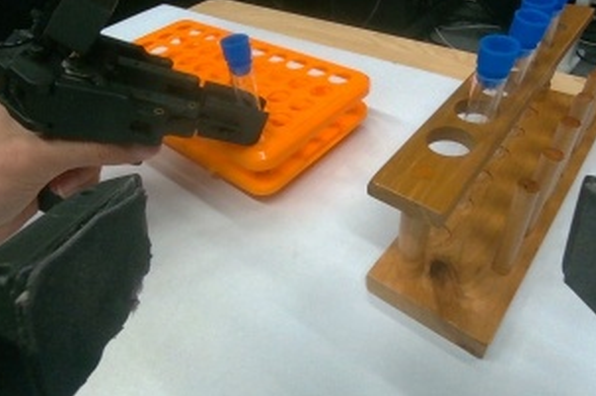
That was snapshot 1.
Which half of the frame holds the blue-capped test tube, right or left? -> right
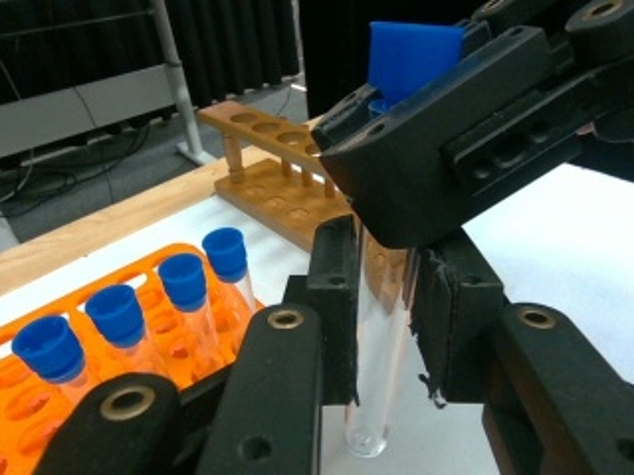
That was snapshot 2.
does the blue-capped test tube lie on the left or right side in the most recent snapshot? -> left
